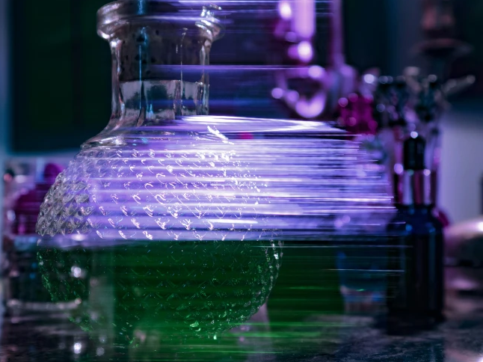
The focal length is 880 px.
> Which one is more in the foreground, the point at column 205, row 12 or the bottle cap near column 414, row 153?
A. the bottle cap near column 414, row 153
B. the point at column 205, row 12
B
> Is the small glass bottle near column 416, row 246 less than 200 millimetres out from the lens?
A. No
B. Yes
A
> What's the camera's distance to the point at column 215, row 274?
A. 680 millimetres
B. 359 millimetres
B
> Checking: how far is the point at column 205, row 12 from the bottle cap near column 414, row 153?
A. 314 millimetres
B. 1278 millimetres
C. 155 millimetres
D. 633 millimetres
C
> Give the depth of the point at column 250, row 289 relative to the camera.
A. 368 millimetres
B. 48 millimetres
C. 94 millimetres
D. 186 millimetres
A
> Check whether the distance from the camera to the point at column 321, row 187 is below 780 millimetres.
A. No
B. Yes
B
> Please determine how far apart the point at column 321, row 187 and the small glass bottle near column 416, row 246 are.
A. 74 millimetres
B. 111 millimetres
B
